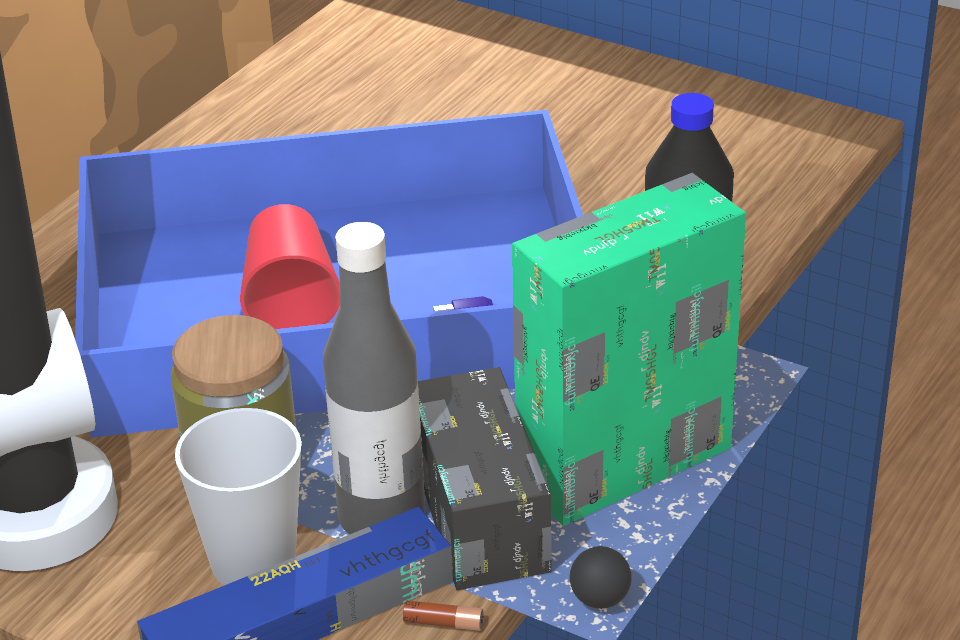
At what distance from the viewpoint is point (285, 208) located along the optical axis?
152.9 centimetres

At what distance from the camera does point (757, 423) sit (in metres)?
1.417

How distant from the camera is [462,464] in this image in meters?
1.283

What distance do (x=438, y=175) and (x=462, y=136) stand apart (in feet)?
0.136

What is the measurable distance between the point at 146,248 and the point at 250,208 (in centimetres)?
9.2

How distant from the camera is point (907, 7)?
167.0 centimetres

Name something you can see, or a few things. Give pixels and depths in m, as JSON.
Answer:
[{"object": "box", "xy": [483, 479], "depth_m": 1.271}]

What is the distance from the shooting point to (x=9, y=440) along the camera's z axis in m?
1.262

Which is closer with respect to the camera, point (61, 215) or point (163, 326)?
point (163, 326)

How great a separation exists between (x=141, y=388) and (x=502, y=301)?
296 millimetres

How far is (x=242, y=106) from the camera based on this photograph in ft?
5.851

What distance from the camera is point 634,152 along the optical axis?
1.705 m

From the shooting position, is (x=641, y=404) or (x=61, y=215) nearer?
(x=641, y=404)

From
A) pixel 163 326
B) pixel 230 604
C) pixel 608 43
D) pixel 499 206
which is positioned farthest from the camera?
pixel 608 43

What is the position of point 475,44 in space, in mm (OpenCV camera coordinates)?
(-4, -259, 1861)

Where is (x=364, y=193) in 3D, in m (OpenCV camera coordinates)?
(-0.096, -0.105, 1.638)

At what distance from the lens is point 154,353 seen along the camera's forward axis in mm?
1388

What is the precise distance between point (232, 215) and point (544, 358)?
0.451 metres
